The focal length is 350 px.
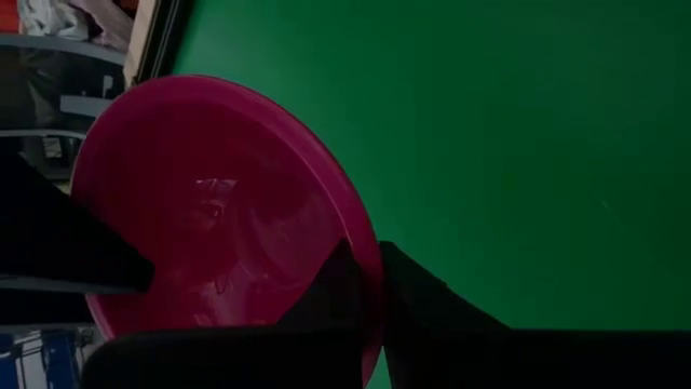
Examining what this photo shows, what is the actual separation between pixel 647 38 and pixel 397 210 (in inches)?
6.53

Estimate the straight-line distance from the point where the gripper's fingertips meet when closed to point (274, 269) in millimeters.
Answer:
48

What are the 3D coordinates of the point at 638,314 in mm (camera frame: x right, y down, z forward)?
(143, 58, 170)

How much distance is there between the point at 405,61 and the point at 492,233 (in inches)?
5.20

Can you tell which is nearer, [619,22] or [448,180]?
[619,22]

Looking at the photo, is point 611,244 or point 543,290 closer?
point 611,244

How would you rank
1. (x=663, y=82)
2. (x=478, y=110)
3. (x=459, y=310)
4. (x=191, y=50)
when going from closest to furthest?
1. (x=459, y=310)
2. (x=663, y=82)
3. (x=478, y=110)
4. (x=191, y=50)

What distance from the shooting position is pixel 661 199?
16.1 cm

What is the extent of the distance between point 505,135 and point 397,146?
7.7 cm

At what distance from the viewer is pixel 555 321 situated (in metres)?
0.196

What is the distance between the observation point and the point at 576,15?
0.176 meters

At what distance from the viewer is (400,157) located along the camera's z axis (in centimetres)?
25.7

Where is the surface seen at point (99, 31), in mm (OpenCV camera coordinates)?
(-1075, -719, 1498)

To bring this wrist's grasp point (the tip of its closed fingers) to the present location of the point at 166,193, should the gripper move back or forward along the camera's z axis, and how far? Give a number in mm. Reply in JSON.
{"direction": "forward", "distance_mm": 25}

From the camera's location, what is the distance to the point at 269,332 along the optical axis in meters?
0.035

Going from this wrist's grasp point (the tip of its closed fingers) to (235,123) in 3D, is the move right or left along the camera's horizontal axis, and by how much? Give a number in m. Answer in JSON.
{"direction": "left", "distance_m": 0.047}

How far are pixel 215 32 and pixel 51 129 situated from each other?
173.8 centimetres

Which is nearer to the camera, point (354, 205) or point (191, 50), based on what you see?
point (354, 205)

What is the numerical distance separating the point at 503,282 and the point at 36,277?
221mm

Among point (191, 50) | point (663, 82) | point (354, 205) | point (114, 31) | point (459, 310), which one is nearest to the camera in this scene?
point (459, 310)

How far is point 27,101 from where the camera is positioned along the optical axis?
4.964 ft

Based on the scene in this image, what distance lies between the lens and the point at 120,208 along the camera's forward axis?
0.430 ft

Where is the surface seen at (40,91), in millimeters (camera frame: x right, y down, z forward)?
(-1340, -464, 1508)

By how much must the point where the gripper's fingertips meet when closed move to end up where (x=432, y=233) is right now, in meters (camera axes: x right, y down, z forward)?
(0.049, 0.006, 0.135)

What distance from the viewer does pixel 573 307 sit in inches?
7.46

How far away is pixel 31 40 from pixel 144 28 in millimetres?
1288

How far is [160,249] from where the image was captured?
0.140 meters
